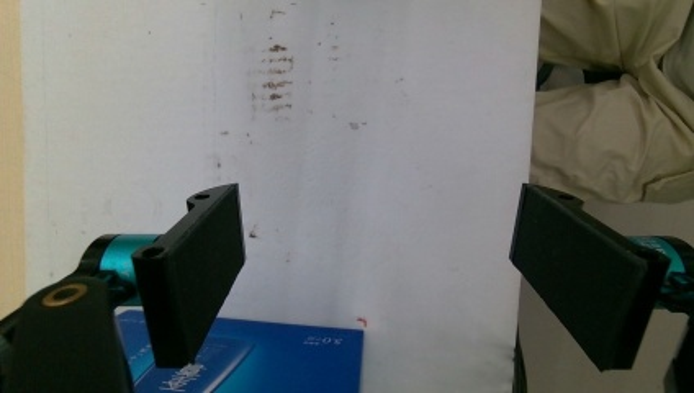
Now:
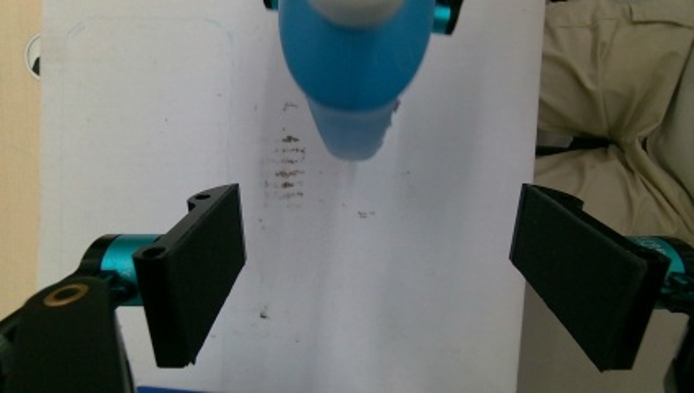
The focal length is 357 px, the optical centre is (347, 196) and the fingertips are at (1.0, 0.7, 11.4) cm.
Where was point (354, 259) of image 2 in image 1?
[346, 173]
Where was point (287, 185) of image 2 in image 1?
[275, 97]
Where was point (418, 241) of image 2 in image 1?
[413, 153]
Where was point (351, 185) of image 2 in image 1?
[341, 95]
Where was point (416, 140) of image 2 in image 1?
[410, 45]
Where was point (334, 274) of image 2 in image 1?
[325, 190]
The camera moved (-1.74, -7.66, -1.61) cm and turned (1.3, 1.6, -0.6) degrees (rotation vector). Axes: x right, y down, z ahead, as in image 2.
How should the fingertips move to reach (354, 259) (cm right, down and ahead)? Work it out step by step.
Same point in image 1: (346, 173)
Lens distortion: small
With the camera's turn undone = (346, 173) rotated by (-1.3, -1.6, 0.6) degrees = (336, 181)
Parallax in y = 181 - 259 = -78 px
Pixels from centre = 181 - 196 = -15 px
Depth = (focal length * move down - pixels from centre * move ahead) / parallax = (357 * (-7.66) - (-15) * (-1.61)) / (-78) = (-2734.62 - 24.15) / (-78) = -2758.77 / (-78) = 35.4 cm
Right of the camera = (x - centre x) * depth / focal length = (354 - 347) * 35.4 / 357 = 0.7 cm
Down from the camera = (y - centre y) * depth / focal length = (259 - 196) * 35.4 / 357 = 6.2 cm
From the fingertips = (right, down, depth) - fingertips = (0.7, 6.2, 35.4) - (1.0, 0.7, 11.4) = (-0.3, 5.5, 24.0) cm
Would closing now pinch that exact spot? no
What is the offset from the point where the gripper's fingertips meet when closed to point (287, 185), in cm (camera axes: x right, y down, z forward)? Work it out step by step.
Same point in image 1: (275, 97)
Lens distortion: small
With the camera's turn undone = (275, 97) rotated by (-1.3, -1.6, 0.6) degrees = (266, 104)
Parallax in y = 104 - 185 = -81 px
Pixels from centre = 104 - 196 = -92 px
Depth = (focal length * move down - pixels from centre * move ahead) / parallax = (357 * (-7.66) - (-92) * (-1.61)) / (-81) = (-2734.62 - 148.12) / (-81) = -2882.74 / (-81) = 35.6 cm
Right of the camera = (x - centre x) * depth / focal length = (287 - 347) * 35.6 / 357 = -6.0 cm
Down from the camera = (y - centre y) * depth / focal length = (185 - 196) * 35.6 / 357 = -1.1 cm
From the fingertips = (right, down, depth) - fingertips = (-6.0, -1.1, 35.6) - (1.0, 0.7, 11.4) = (-7.0, -1.8, 24.2) cm
Would closing now pinch that exact spot? no
